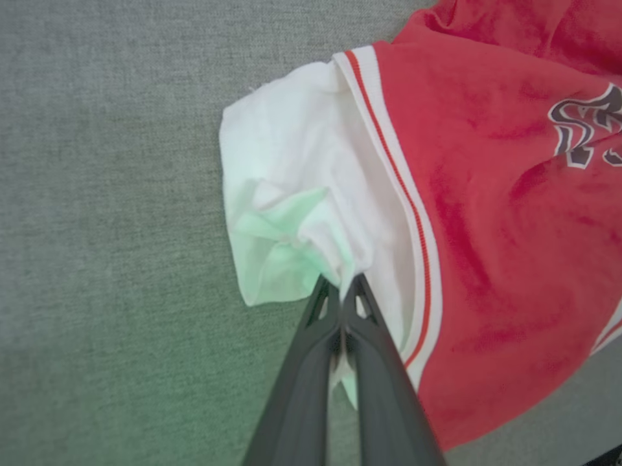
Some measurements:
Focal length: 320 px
Ranking point <407, 97> and point <620, 181> by distance from the camera, which comes out farther?
(A) point <620, 181>
(B) point <407, 97>
Answer:
A
Along the viewing direction, how far away is point <516, 228>?
(A) 2.8 inches
(B) 5.7 inches
Answer:
B
Could you estimate how far point <68, 326> is from the camera?
(A) 4.6 inches
(B) 2.5 inches
Answer:
A
Check whether the distance from the camera to point <111, 89> exceeds 2 inches.
(A) No
(B) Yes
Answer:
B
From where this photo was taken, how far away is point <438, 320>?
(A) 10.2 inches
(B) 3.5 inches
(C) 5.0 inches
(D) 7.1 inches
Answer:
C
Depth reading at point <8, 178>?
(A) 9.8 inches
(B) 4.5 inches
Answer:
B
